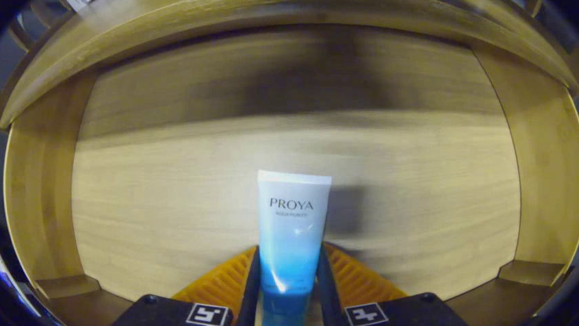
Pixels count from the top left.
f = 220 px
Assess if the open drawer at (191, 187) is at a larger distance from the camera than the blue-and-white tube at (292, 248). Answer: yes
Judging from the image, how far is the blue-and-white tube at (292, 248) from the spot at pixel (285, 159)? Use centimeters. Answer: Roughly 7.3 cm.
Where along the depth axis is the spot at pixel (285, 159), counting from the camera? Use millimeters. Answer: I'd say 161 mm.
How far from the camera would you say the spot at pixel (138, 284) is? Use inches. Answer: The spot at pixel (138, 284) sits about 5.7 in away.
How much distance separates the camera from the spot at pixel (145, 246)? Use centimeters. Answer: It's roughly 15.3 cm from the lens.
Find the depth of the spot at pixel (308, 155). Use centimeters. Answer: Estimated at 16.0 cm.
